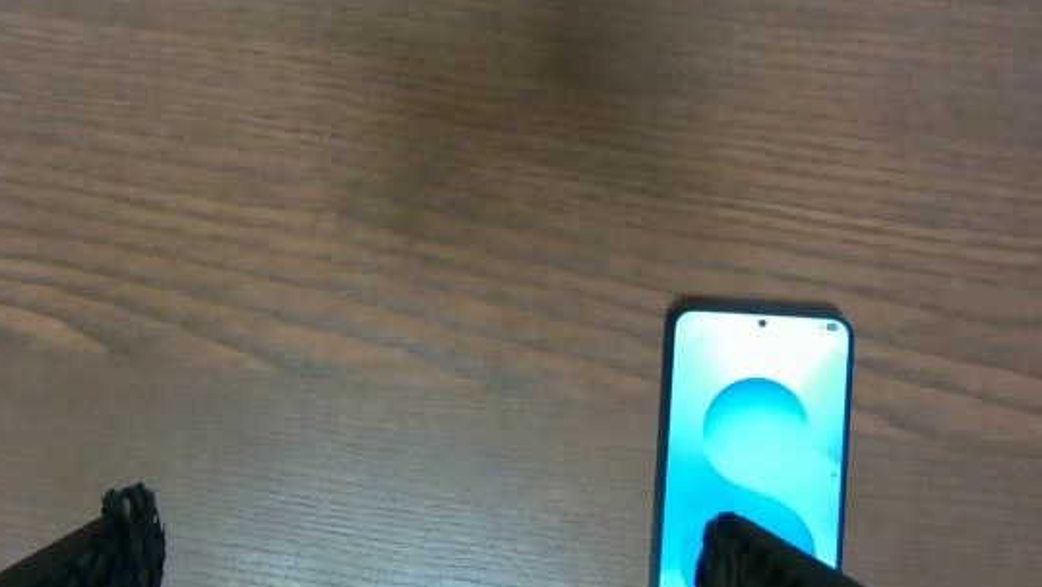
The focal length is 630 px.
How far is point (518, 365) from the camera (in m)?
0.27
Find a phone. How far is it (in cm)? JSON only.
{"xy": [754, 432], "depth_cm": 25.8}
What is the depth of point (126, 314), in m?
0.27
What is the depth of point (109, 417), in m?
0.27
